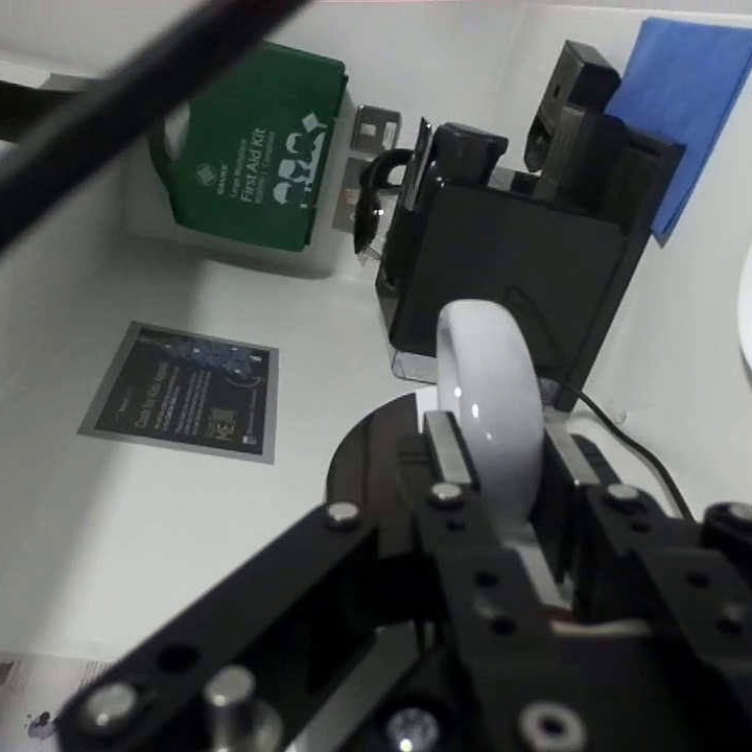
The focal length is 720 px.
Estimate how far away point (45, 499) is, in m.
0.70
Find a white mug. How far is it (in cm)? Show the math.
Location: (485, 367)
Edge pixels: (460, 425), (540, 403)
Span in the image = √((540 − 460)² + (425 − 403)²) = 83 px
Physical span ≈ 1.9 cm
Distance = focal length × physical span ÷ span in the image = 720 × 1.9 ÷ 83 = 16.5 cm
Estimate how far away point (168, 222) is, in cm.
136.0
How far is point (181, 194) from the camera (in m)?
1.29
